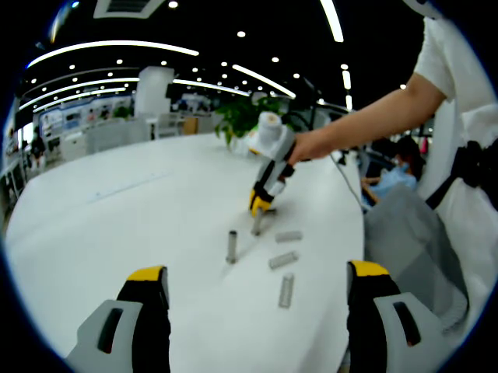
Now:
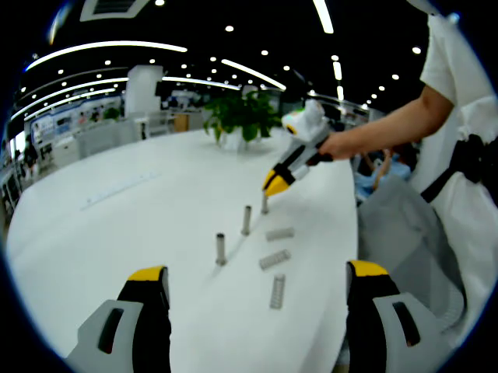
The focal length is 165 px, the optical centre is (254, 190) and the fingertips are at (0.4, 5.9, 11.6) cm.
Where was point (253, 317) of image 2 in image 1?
[260, 315]
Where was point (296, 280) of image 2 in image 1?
[304, 280]
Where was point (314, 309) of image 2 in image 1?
[320, 309]
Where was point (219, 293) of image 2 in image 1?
[227, 290]
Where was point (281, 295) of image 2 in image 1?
[289, 295]
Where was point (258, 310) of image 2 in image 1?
[265, 309]
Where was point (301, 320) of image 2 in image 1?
[307, 320]
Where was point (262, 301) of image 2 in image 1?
[270, 300]
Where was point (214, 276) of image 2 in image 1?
[223, 274]
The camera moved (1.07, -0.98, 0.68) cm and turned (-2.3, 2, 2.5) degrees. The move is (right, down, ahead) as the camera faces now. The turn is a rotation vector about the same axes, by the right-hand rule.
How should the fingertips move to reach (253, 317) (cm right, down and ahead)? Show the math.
Same point in image 1: (260, 315)
Lens distortion: too large to triangulate
Depth by eye ≈ 15.7 cm
Right of the camera ≈ -0.1 cm
Down from the camera ≈ 15.5 cm
From the fingertips = (right, down, depth) − fingertips = (-0.1, 15.5, 15.7) − (0.4, 5.9, 11.6) = (-0.5, 9.6, 4.1) cm
Between the fingers? no
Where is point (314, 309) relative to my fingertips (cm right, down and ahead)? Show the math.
Same point in image 1: (320, 309)
Lens distortion: noticeable, but triangulation still works here
Corrected for the turn = (320, 309) rotated by (2.3, -2, -2.5) degrees = (316, 295)
Shift in y = 295 − 309 = -14 px
Pixels from centre = 295 − 190 = 105 px
Depth = (focal length × move down − pixels from centre × move ahead) ÷ shift = (165 × (-0.98) − 105 × 0.68) ÷ (-14) = (-161.7 − 71.4) ÷ (-14) = -233.1 ÷ (-14) = 16.6 cm
Right of the camera ≈ 8.1 cm
Down from the camera ≈ 15.9 cm
From the fingertips = (right, down, depth) − fingertips = (8.1, 15.9, 16.6) − (0.4, 5.9, 11.6) = (7.7, 10.0, 5.0) cm
Between the fingers? no
